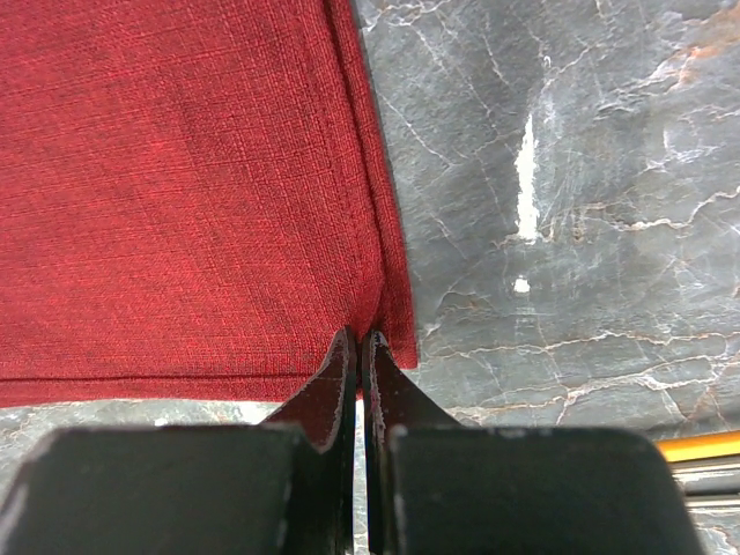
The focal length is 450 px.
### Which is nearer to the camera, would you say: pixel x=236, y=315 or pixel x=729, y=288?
Pixel x=729, y=288

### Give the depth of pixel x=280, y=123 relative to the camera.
About 12.3 centimetres

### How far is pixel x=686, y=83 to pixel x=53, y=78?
About 16.6 centimetres

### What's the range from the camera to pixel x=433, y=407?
About 8.6 centimetres

